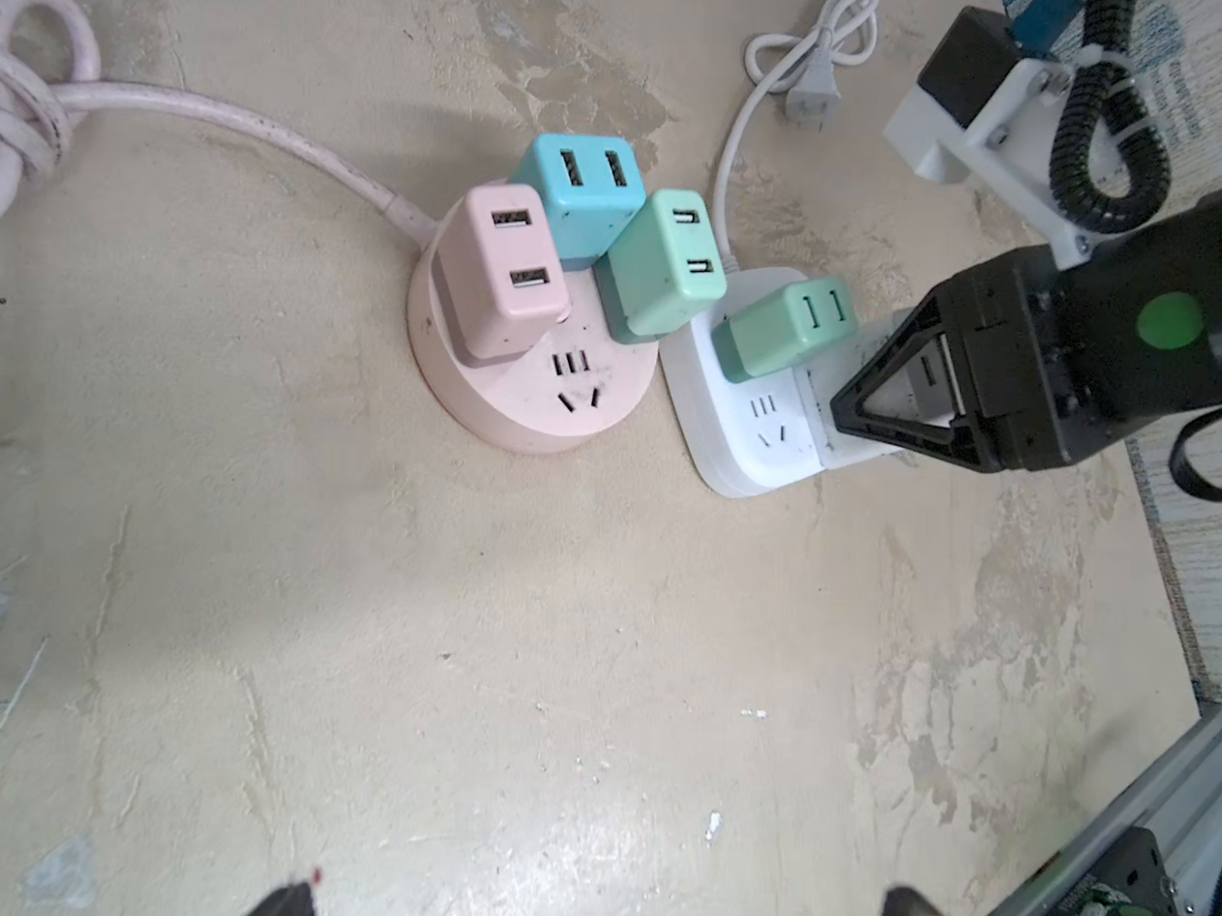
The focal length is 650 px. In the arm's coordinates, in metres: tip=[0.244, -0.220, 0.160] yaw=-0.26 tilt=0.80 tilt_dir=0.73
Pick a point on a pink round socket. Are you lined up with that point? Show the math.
Pink round socket: pixel (511, 399)
Going straight down, the gripper lands at: (375, 712)
Gap right in the image: about 0.038 m
Gap up in the image: about 0.103 m
Image right, in the arm's axes = (cos(yaw), sin(yaw)) = (cos(-0.26), sin(-0.26)) = (0.966, -0.257)
Image up, in the arm's axes = (-sin(yaw), cos(yaw)) = (0.257, 0.966)
Move = gap right * image right + gap up * image up = 0.038 * (0.966, -0.257) + 0.103 * (0.257, 0.966) = (0.063, 0.090) m
Goal = tip + move = (0.244, -0.220) + (0.063, 0.090) = (0.307, -0.130) m
Length of the move = sqrt(0.063^2 + 0.090^2) = 0.110 m
Lined up (within 0.02 m)? 0.110 >= 0.02, so no
